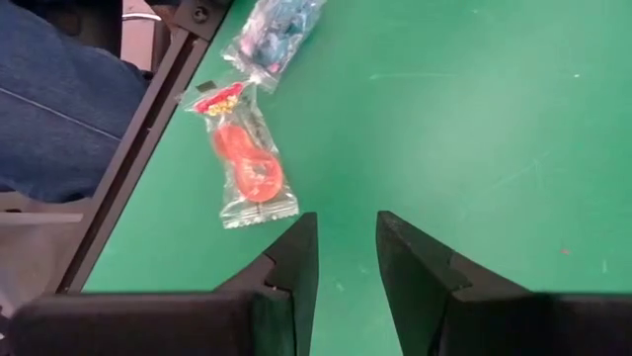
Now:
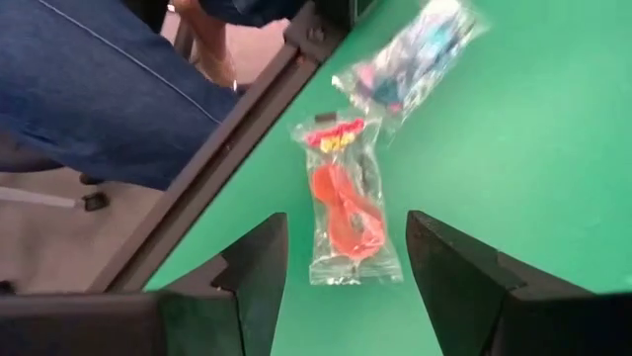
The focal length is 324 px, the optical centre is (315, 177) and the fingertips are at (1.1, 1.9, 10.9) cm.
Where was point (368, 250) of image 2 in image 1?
[268, 193]
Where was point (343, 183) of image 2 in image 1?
[238, 140]
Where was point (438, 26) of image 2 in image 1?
out of view
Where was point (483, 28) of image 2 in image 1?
out of view
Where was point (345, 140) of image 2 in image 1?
[230, 104]
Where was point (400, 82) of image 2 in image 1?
[269, 46]
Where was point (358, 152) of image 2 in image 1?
[247, 112]
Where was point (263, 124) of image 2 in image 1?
[171, 102]
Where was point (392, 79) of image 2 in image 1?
[262, 45]
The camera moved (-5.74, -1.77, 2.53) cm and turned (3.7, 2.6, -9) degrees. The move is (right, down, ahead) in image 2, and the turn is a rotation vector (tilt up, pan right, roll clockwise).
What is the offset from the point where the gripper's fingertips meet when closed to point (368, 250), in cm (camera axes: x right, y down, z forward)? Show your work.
Same point in image 1: (268, 193)
Lens distortion: small
Without the rotation = (268, 193) rotated by (-3.7, -2.6, 9) degrees = (249, 205)
Shift in x = 249 − 368 = -119 px
Pixels from centre = 249 − 315 = -66 px
Depth = (focal length × move right − pixels from centre × move ahead) / shift = (324 × (-5.74) − (-66) × 2.53) / (-119) = (-1859.76 − (-166.98)) / (-119) = -1692.78 / (-119) = 14.2 cm
Right of the camera = (x − centre x) × depth / focal length = (368 − 315) × 14.2 / 324 = 2.3 cm
Down from the camera = (y − centre y) × depth / focal length = (250 − 177) × 14.2 / 324 = 3.2 cm
From the fingertips = (right, down, depth) − fingertips = (2.3, 3.2, 14.2) − (1.1, 1.9, 10.9) = (1.2, 1.3, 3.3) cm
Would closing now pinch that exact spot? no
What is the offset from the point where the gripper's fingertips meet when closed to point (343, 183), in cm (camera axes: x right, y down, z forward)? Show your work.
Same point in image 1: (238, 140)
Lens distortion: small
Without the rotation = (238, 140) rotated by (-3.7, -2.6, 9) degrees = (228, 148)
Shift in x = 228 − 343 = -115 px
Pixels from centre = 228 − 315 = -87 px
Depth = (focal length × move right − pixels from centre × move ahead) / shift = (324 × (-5.74) − (-87) × 2.53) / (-115) = (-1859.76 − (-220.11)) / (-115) = -1639.65 / (-115) = 14.3 cm
Right of the camera = (x − centre x) × depth / focal length = (343 − 315) × 14.3 / 324 = 1.2 cm
Down from the camera = (y − centre y) × depth / focal length = (183 − 177) × 14.3 / 324 = 0.3 cm
From the fingertips = (right, down, depth) − fingertips = (1.2, 0.3, 14.3) − (1.1, 1.9, 10.9) = (0.1, -1.6, 3.4) cm
Would closing now pinch that exact spot? no
